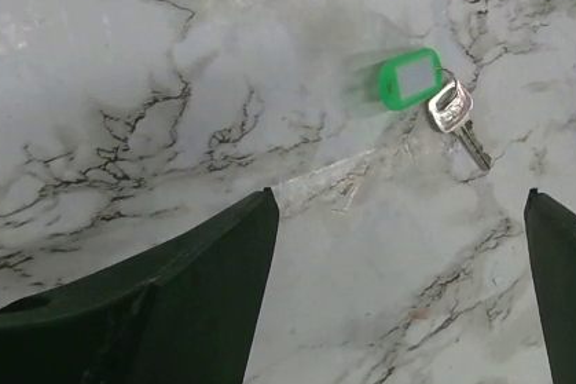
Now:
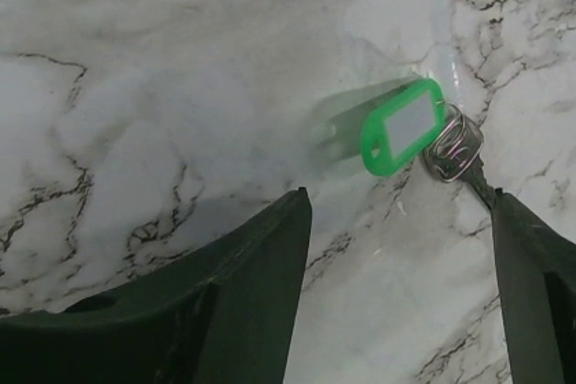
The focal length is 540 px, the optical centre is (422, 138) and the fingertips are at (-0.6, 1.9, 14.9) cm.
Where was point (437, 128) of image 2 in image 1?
[436, 88]
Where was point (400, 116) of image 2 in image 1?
[408, 69]
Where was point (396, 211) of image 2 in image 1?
[404, 151]
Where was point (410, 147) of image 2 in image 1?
[415, 96]
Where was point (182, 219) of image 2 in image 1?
[247, 130]
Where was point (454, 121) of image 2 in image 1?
[449, 85]
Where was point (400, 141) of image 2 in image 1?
[407, 88]
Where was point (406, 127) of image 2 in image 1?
[412, 80]
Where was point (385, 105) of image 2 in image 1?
[397, 60]
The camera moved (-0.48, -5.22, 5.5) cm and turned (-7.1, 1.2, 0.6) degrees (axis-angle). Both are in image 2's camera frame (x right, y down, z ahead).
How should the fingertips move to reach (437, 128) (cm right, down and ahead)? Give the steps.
Match in image 1: (436, 88)
Lens distortion: small
With the camera's turn undone = (436, 88) rotated by (7.1, -1.2, -0.6) degrees = (424, 19)
Shift in y = 19 - 128 = -109 px
Pixels from centre = 19 - 138 = -119 px
Depth = (focal length * move down - pixels from centre * move ahead) / shift = (540 * (-5.22) - (-119) * 5.5) / (-109) = (-2818.8 - (-654.5)) / (-109) = -2164.3 / (-109) = 19.9 cm
Right of the camera = (x - centre x) * depth / focal length = (437 - 422) * 19.9 / 540 = 0.6 cm
Down from the camera = (y - centre y) * depth / focal length = (128 - 138) * 19.9 / 540 = -0.4 cm
Offset = (right, down, depth) - fingertips = (0.6, -0.4, 19.9) - (-0.6, 1.9, 14.9) = (1.2, -2.3, 5.0) cm
Between the fingers? no
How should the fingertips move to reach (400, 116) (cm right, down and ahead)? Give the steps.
Match in image 1: (408, 69)
Lens distortion: small
With the camera's turn undone = (408, 69) rotated by (7.1, -1.2, -0.6) degrees = (395, 0)
Shift in y = 0 - 116 = -116 px
Pixels from centre = 0 - 138 = -138 px
Depth = (focal length * move down - pixels from centre * move ahead) / shift = (540 * (-5.22) - (-138) * 5.5) / (-116) = (-2818.8 - (-759)) / (-116) = -2059.8 / (-116) = 17.8 cm
Right of the camera = (x - centre x) * depth / focal length = (400 - 422) * 17.8 / 540 = -0.7 cm
Down from the camera = (y - centre y) * depth / focal length = (116 - 138) * 17.8 / 540 = -0.7 cm
Offset = (right, down, depth) - fingertips = (-0.7, -0.7, 17.8) - (-0.6, 1.9, 14.9) = (-0.1, -2.6, 2.9) cm
Between the fingers? no
